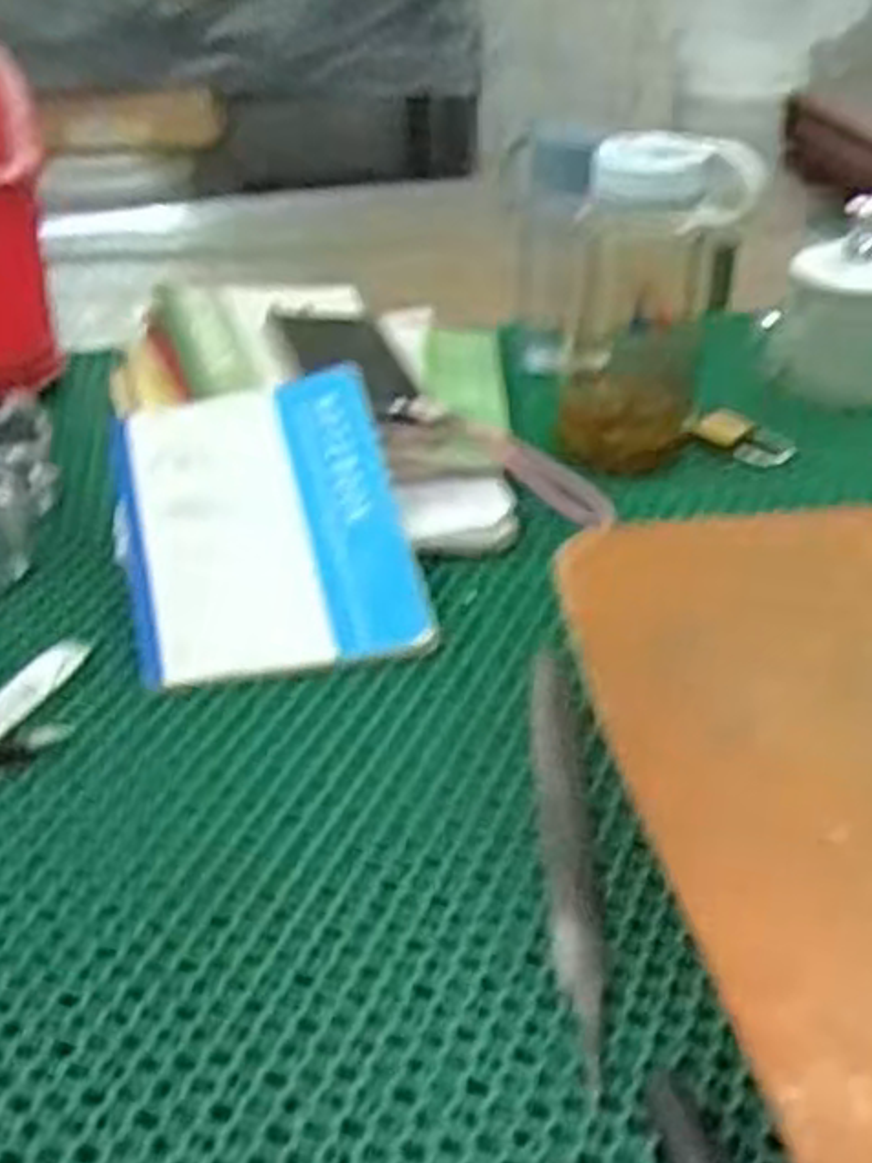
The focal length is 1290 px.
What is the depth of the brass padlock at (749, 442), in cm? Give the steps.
Edge pixels: (696, 417), (790, 461)
Physical size ~ 6.5 cm
Apparent size = sqrt((790 - 696)**2 + (461 - 417)**2) = 104 px
Depth = focal length * physical size / apparent size = 1290 * 6.5 / 104 = 80.6 cm
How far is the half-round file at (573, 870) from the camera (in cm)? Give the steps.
Edge pixels: (550, 646), (596, 1098)
Physical size ~ 17.9 cm
Apparent size = sqrt((596 - 550)**2 + (1098 - 646)**2) = 454 px
Depth = focal length * physical size / apparent size = 1290 * 17.9 / 454 = 50.9 cm
